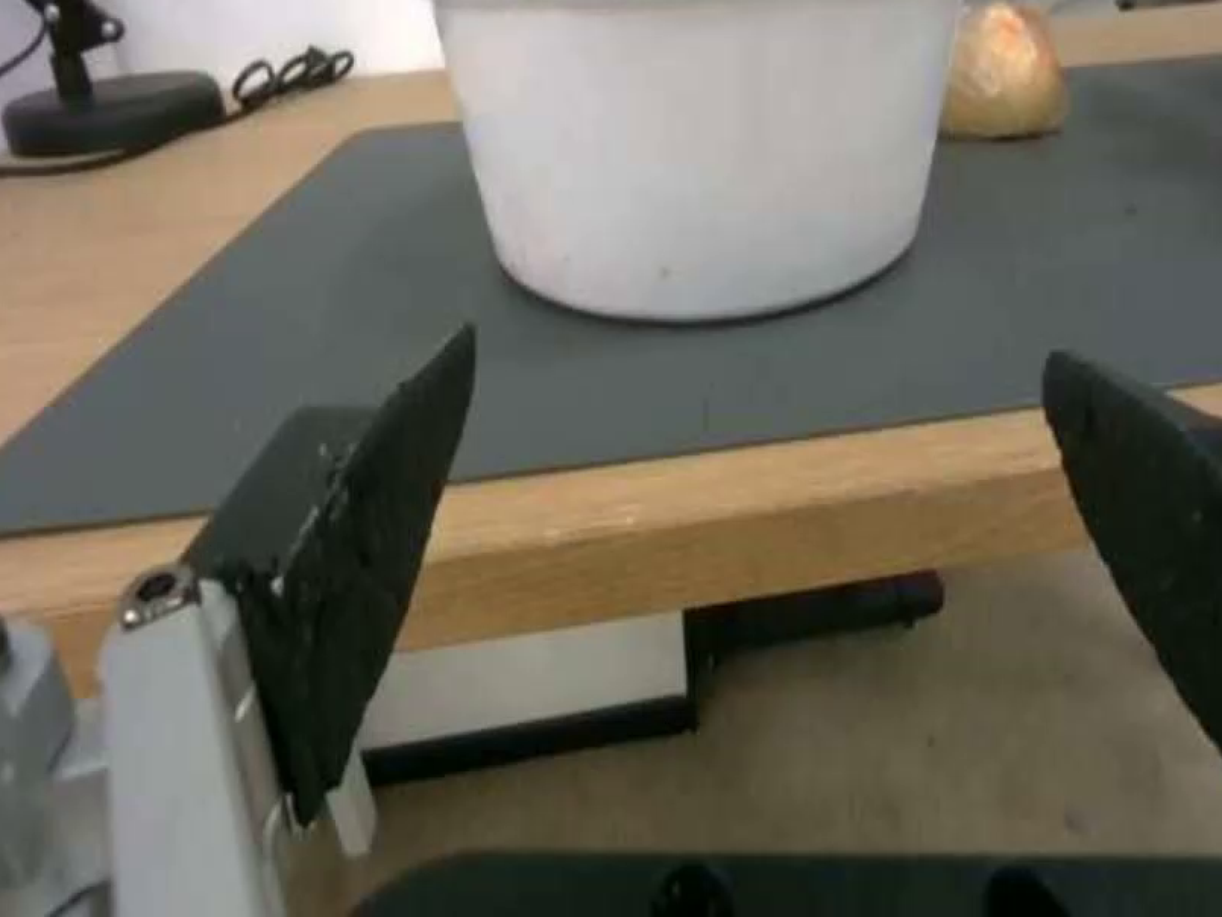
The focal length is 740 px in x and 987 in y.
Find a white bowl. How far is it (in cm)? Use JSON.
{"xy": [702, 129], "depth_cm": 24.2}
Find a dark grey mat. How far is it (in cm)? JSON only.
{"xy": [1184, 234], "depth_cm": 32.9}
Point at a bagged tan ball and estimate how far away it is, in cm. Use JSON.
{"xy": [1002, 69], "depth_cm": 42.4}
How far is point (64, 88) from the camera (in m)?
0.589
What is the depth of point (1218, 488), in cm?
8.8
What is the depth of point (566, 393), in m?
0.254
